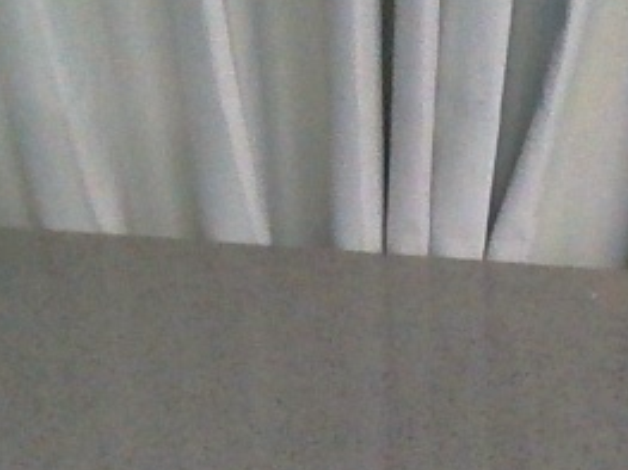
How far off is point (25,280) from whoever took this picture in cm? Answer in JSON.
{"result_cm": 70.1}
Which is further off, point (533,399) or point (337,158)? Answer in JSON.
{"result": "point (337,158)"}
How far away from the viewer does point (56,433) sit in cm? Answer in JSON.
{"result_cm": 52.5}
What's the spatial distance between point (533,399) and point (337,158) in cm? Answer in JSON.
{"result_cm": 23.8}
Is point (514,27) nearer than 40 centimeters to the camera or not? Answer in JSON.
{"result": false}
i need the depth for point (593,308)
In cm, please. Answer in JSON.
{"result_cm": 60.2}
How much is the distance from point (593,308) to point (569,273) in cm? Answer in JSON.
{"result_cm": 5.2}
